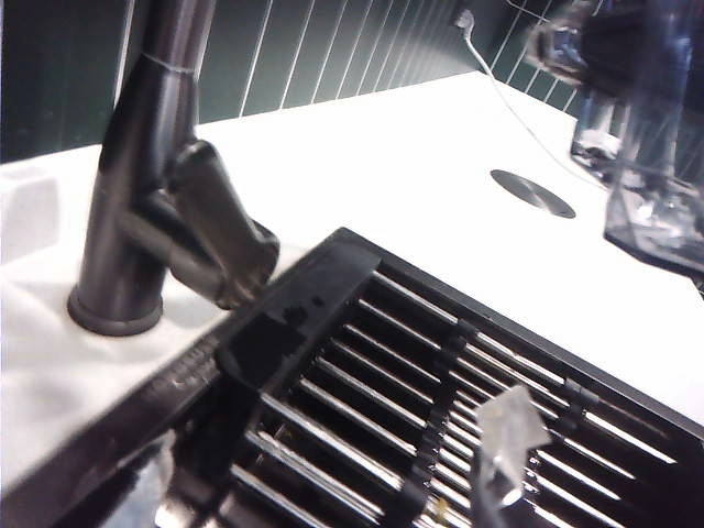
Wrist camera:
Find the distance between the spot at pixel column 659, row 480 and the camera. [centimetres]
41.7 cm
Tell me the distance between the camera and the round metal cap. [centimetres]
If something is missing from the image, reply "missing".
92.5 cm
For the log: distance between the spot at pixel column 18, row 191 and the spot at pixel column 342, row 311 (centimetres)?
22.7 cm
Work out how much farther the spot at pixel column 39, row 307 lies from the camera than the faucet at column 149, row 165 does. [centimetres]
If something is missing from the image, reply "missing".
3.9 cm
